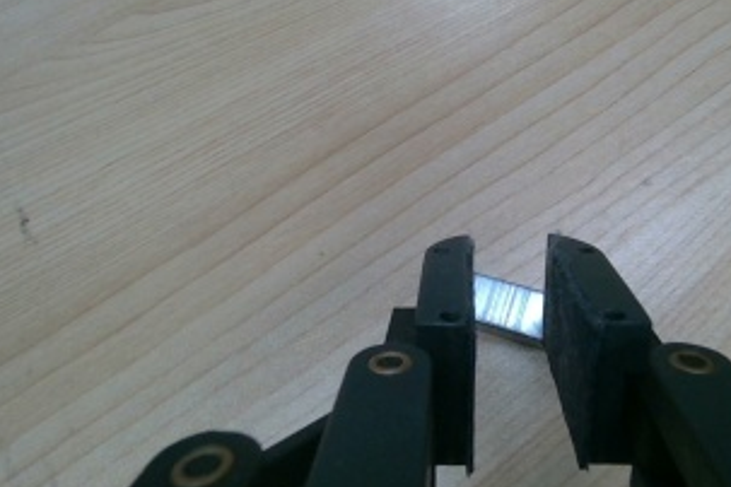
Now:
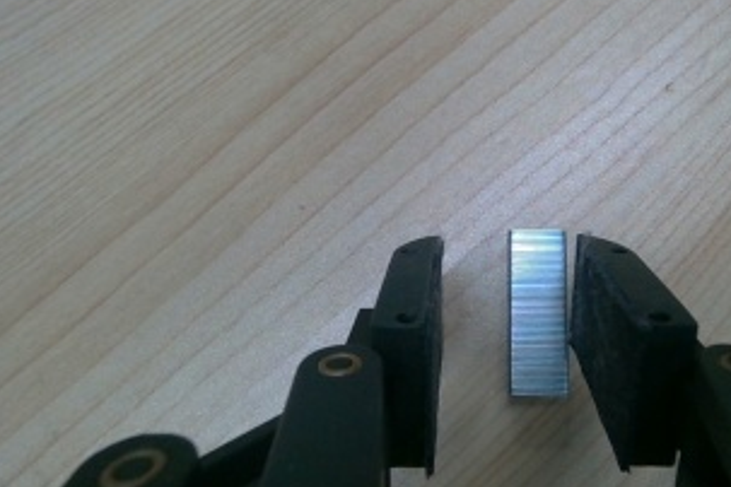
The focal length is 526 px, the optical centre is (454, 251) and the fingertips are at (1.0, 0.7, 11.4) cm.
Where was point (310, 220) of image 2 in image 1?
[327, 264]
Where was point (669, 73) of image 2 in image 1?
[647, 170]
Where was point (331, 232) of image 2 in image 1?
[345, 276]
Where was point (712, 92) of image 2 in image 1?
[684, 188]
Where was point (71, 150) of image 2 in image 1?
[139, 192]
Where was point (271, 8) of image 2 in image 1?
[322, 95]
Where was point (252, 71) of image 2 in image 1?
[298, 141]
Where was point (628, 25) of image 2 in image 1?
[615, 130]
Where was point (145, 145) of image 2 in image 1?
[201, 192]
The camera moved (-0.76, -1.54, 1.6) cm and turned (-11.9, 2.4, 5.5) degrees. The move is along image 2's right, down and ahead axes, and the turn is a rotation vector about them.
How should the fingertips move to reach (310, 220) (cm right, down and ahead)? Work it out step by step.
In image 1: (327, 264)
Lens distortion: small
Without the rotation = (327, 264) rotated by (11.9, -2.4, -5.5) degrees = (298, 167)
Parallax in y = 167 - 220 = -53 px
Pixels from centre = 167 - 251 = -84 px
Depth = (focal length * move down - pixels from centre * move ahead) / parallax = (526 * (-1.54) - (-84) * 1.6) / (-53) = (-810.04 - (-134.4)) / (-53) = -675.64 / (-53) = 12.7 cm
Right of the camera = (x - centre x) * depth / focal length = (310 - 454) * 12.7 / 526 = -3.5 cm
Down from the camera = (y - centre y) * depth / focal length = (220 - 251) * 12.7 / 526 = -0.7 cm
Offset = (right, down, depth) - fingertips = (-3.5, -0.7, 12.7) - (1.0, 0.7, 11.4) = (-4.5, -1.4, 1.3) cm
Would the fingertips close on that exact spot? no
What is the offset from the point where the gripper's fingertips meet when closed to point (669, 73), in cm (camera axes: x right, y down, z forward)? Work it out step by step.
In image 1: (647, 170)
Lens distortion: small
Without the rotation = (647, 170) rotated by (11.9, -2.4, -5.5) degrees = (619, 37)
Parallax in x = 619 - 669 = -50 px
Pixels from centre = 619 - 454 = 165 px
Depth = (focal length * move right - pixels from centre * move ahead) / parallax = (526 * (-0.76) - 165 * 1.6) / (-50) = (-399.76 - 264) / (-50) = -663.76 / (-50) = 13.3 cm
Right of the camera = (x - centre x) * depth / focal length = (669 - 454) * 13.3 / 526 = 5.4 cm
Down from the camera = (y - centre y) * depth / focal length = (73 - 251) * 13.3 / 526 = -4.5 cm
Offset = (right, down, depth) - fingertips = (5.4, -4.5, 13.3) - (1.0, 0.7, 11.4) = (4.4, -5.2, 1.9) cm
Would the fingertips close on that exact spot? no
